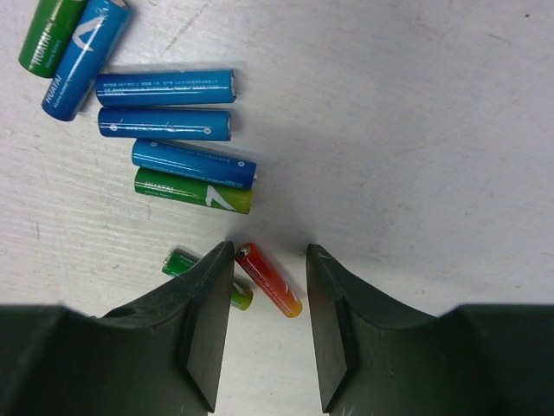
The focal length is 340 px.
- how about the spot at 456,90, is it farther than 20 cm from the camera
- no
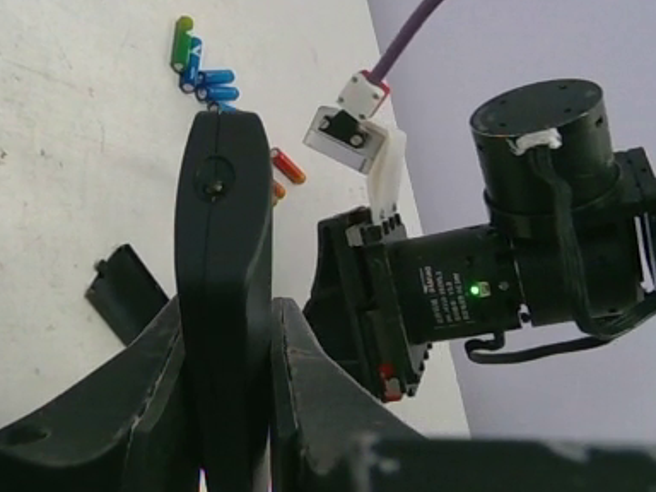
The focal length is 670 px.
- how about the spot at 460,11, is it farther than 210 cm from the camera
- no
